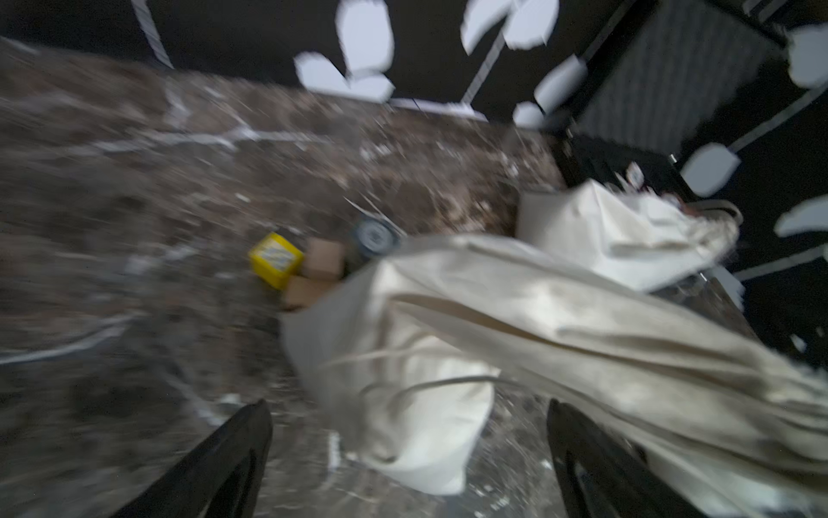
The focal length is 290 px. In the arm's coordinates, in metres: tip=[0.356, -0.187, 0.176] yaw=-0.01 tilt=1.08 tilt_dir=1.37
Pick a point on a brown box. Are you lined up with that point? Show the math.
Brown box: pixel (323, 265)
Going straight down, the gripper lands at: (339, 438)
Offset right in the image ≈ -0.032 m
Offset up in the image ≈ 0.120 m
Image right, in the arm's axes = (cos(yaw), sin(yaw)) = (cos(-0.01), sin(-0.01)) = (1.000, -0.010)
Image up, in the arm's axes = (-sin(yaw), cos(yaw)) = (0.010, 1.000)
Move = offset right · image right + offset up · image up = -0.032 · (1.000, -0.010) + 0.120 · (0.010, 1.000) = (-0.031, 0.120) m
Target = tip + move = (0.356, -0.187) + (-0.031, 0.120) = (0.325, -0.067) m
Distance to move = √((-0.031)² + 0.120²) = 0.124 m
Lined up (within 0.02 m)? 0.124 ≥ 0.02, so no
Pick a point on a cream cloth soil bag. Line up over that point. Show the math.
Cream cloth soil bag: pixel (628, 236)
Going straight down, the gripper lands at: (339, 438)
Offset right in the image ≈ 0.296 m
Offset up in the image ≈ 0.185 m
Image right, in the arm's axes = (cos(yaw), sin(yaw)) = (cos(-0.01), sin(-0.01)) = (1.000, -0.010)
Image up, in the arm's axes = (-sin(yaw), cos(yaw)) = (0.010, 1.000)
Move = offset right · image right + offset up · image up = 0.296 · (1.000, -0.010) + 0.185 · (0.010, 1.000) = (0.298, 0.182) m
Target = tip + move = (0.356, -0.187) + (0.298, 0.182) = (0.654, -0.005) m
Distance to move = √(0.298² + 0.182²) = 0.349 m
Lined up to begin with (within 0.02 m)? 0.349 ≥ 0.02, so no
